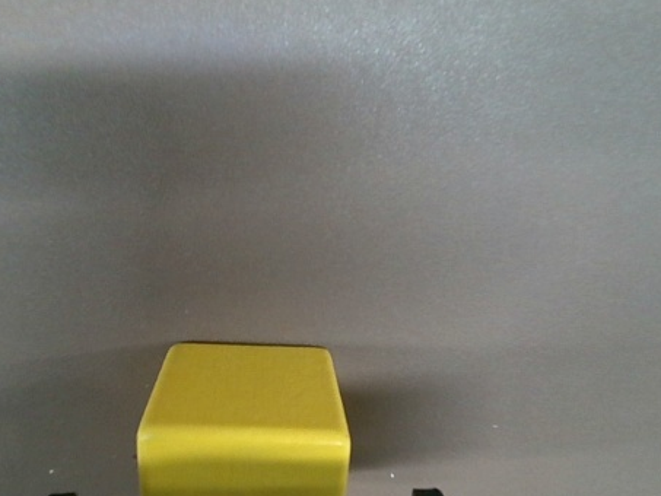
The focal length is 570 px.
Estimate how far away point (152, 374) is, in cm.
17.1
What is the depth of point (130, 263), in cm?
16.0
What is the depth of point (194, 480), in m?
0.129
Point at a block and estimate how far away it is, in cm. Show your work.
Pixel: (242, 434)
Endpoints: (138, 467), (347, 472)
Span in the image = √((347 − 138)² + (472 − 467)²) = 209 px
Real span ≈ 4.8 cm
Distance from the camera = focal length × real span ÷ span in the image = 570 × 4.8 ÷ 209 = 13.1 cm
